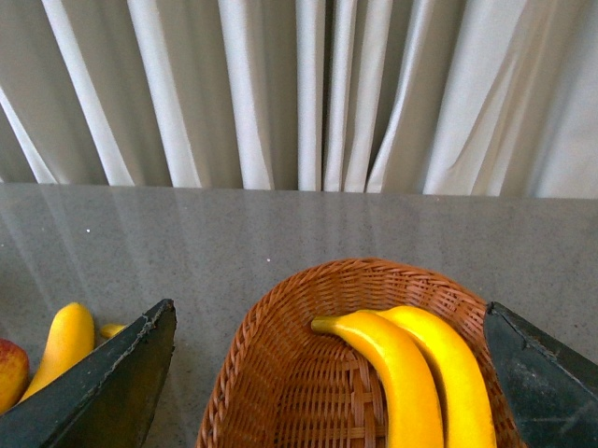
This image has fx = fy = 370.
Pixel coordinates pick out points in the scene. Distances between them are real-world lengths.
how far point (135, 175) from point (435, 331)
60.7 cm.
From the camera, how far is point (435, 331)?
32.5 cm.
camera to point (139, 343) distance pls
7.9 cm.
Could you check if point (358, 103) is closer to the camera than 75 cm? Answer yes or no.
Yes.
